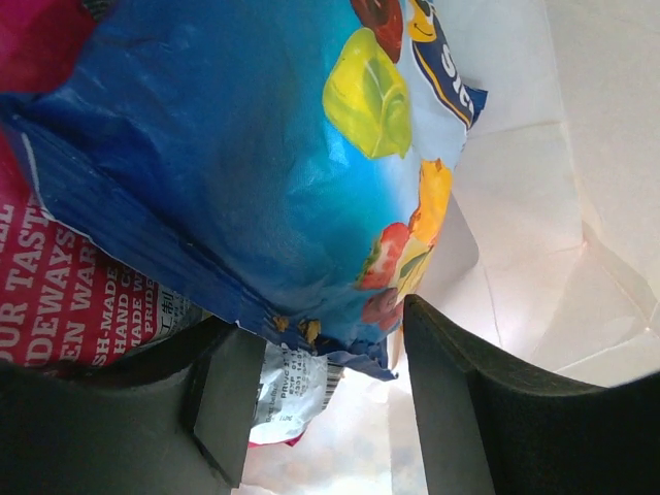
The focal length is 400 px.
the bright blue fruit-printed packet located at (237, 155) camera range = 8.7 centimetres
